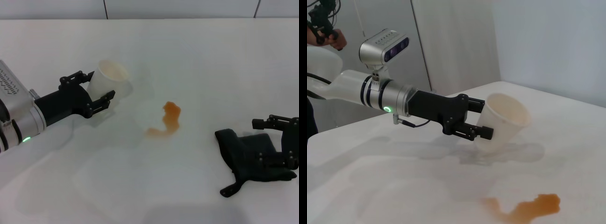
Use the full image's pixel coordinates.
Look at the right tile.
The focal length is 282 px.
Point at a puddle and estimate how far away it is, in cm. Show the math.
Position in the image: (526, 207)
Endpoints: (489, 212), (560, 207)
Apparent span = sqrt((560 - 489)^2 + (212 - 207)^2) = 71 px
Actual span ≈ 8.2 cm
Distance from the camera = focal length * actual span / apparent span = 282 * 8.2 / 71 = 32.6 cm
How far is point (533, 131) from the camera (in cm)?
54.0
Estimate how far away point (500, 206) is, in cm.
35.4
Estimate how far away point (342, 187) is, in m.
0.462
